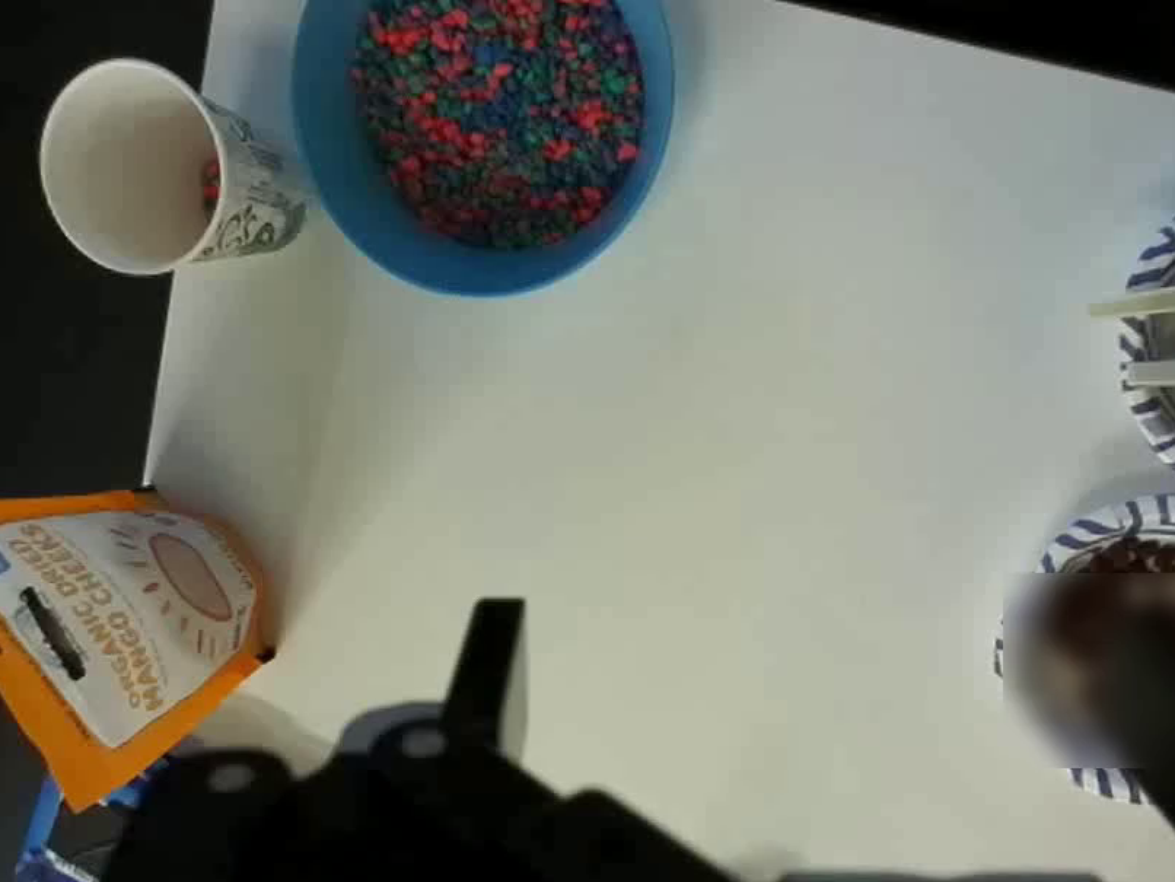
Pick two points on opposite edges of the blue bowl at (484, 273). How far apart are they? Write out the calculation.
Real size ≈ 16.4 cm
Edge pixels: (301, 148), (665, 148)
Apparent size = 665 − 301 = 364 px
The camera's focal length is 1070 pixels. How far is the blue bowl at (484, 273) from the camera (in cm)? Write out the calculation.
Depth = focal length × real size ÷ apparent size = 1070 × 16.4 ÷ 364 = 48.2 cm
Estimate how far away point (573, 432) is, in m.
0.564
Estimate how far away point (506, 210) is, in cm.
50.8
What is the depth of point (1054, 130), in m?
0.484
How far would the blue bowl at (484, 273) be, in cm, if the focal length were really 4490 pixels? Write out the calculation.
Depth = focal length × real size ÷ apparent size = 4490 × 16.4 ÷ 364 = 202.3 cm
